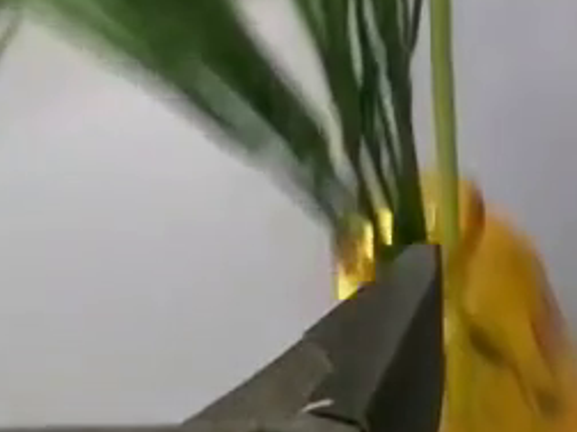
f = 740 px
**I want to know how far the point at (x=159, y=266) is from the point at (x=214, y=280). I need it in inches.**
1.2 inches.

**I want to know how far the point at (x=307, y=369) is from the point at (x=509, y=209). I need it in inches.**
9.6 inches.

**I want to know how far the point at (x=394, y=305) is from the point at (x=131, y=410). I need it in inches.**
9.5 inches.

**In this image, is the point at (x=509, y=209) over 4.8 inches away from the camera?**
Yes.

